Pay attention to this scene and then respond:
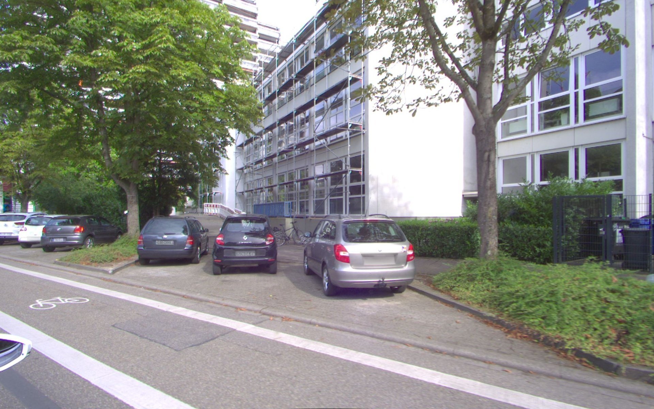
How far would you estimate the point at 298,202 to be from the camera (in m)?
21.3

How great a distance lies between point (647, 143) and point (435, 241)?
31.4 ft

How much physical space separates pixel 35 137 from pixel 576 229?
89.1 feet

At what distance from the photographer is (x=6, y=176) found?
22185 mm

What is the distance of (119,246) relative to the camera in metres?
11.7

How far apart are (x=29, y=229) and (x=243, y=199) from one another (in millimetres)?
16770

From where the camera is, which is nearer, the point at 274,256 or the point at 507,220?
the point at 274,256

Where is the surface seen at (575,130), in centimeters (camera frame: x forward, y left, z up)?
(1416, -1052, 328)

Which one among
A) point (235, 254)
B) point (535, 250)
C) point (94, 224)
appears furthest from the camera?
point (94, 224)

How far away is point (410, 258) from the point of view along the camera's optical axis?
19.1 feet

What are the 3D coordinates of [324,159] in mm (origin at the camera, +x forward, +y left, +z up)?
(18387, 160, 2705)

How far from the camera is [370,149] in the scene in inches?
593

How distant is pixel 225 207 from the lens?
90.0 feet

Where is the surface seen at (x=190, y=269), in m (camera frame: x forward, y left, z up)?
(9.38, 3.85, -1.59)

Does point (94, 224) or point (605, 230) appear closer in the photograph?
point (605, 230)

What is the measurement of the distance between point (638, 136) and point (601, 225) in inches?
259

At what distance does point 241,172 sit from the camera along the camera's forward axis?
30613 millimetres

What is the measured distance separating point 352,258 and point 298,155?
16089 millimetres

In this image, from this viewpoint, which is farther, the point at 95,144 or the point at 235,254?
the point at 95,144

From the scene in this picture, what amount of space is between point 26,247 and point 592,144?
24841 mm

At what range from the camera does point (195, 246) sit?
1012cm

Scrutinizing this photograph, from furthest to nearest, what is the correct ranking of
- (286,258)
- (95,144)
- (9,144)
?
(9,144) → (95,144) → (286,258)

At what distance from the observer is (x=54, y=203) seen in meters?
26.5
